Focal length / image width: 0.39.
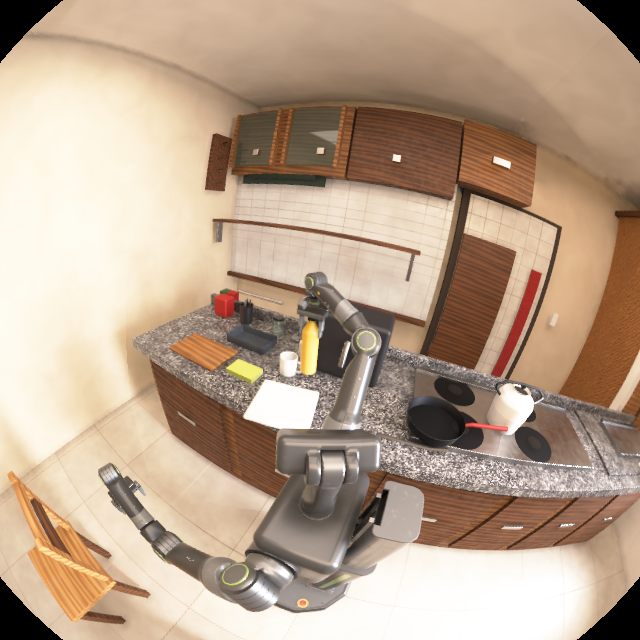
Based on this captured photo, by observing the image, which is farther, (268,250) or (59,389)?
(268,250)

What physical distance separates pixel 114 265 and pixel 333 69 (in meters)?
2.333

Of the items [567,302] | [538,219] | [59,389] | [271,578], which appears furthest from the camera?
[567,302]

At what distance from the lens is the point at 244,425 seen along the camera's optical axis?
108.3cm

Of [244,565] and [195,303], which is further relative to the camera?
[195,303]

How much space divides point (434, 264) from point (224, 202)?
2240 mm

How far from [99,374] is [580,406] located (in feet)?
12.275

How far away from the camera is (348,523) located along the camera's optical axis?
0.395m

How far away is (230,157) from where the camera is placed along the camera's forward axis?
2020mm

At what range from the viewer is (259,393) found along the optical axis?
3.299 ft

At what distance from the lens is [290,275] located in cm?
257.5

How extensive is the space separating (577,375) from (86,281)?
4657 millimetres

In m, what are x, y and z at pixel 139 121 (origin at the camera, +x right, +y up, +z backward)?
(-1.368, 1.504, -1.075)

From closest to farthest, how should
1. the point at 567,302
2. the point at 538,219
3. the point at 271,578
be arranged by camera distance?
1. the point at 271,578
2. the point at 538,219
3. the point at 567,302

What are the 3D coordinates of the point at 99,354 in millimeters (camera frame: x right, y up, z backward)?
(-1782, -279, -1426)

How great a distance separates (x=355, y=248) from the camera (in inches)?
87.97

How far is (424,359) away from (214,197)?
243.0cm

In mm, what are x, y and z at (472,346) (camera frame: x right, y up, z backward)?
(1499, -260, -2105)

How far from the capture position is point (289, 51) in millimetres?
1029

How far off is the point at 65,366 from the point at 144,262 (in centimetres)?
108.9

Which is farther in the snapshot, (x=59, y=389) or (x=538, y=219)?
(x=538, y=219)

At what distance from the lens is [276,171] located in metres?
2.081

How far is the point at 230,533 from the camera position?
3.392 feet
